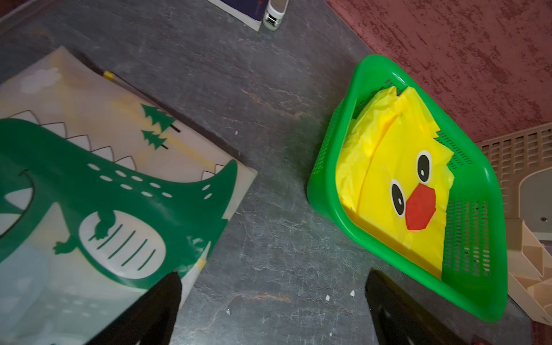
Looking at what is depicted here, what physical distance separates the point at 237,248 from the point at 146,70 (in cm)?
24.0

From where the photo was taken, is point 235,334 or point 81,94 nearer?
point 81,94

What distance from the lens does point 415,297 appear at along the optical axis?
1.171ft

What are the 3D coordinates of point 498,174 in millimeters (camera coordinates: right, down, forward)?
(552, 9, 475)

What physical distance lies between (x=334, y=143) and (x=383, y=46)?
0.424 m

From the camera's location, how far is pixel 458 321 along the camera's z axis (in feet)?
1.280

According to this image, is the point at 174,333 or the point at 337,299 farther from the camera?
the point at 337,299

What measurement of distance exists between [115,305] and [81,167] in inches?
4.35

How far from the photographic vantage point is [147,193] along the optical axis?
0.180 meters

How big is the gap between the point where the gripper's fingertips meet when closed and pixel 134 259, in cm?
14.1

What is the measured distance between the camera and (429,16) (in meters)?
0.401

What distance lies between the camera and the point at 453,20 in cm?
39.0

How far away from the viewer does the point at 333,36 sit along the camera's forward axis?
0.413 m

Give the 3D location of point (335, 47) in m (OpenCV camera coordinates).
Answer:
(0.129, -0.243, 0.409)

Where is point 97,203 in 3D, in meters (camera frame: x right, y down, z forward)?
(-0.149, 0.026, 0.163)

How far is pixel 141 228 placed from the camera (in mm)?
173

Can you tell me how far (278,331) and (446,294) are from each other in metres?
0.217

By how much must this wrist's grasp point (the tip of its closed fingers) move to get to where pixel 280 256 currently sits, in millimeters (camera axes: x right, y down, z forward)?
(8, 60, 171)

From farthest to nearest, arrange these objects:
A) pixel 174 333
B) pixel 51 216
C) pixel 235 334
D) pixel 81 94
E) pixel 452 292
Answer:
pixel 452 292 → pixel 235 334 → pixel 174 333 → pixel 81 94 → pixel 51 216

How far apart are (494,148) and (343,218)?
0.619 metres

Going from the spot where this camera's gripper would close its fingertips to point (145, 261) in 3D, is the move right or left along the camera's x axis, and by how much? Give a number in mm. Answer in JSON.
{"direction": "left", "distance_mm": 113}

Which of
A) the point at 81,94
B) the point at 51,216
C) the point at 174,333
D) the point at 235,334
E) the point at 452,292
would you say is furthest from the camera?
the point at 452,292

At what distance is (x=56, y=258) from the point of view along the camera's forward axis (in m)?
0.148

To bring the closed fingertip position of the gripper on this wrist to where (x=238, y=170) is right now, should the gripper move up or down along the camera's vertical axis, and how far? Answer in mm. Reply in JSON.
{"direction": "up", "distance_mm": 51}

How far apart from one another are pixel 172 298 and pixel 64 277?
131 millimetres

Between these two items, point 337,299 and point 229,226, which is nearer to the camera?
point 229,226

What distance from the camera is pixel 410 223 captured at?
0.330 meters
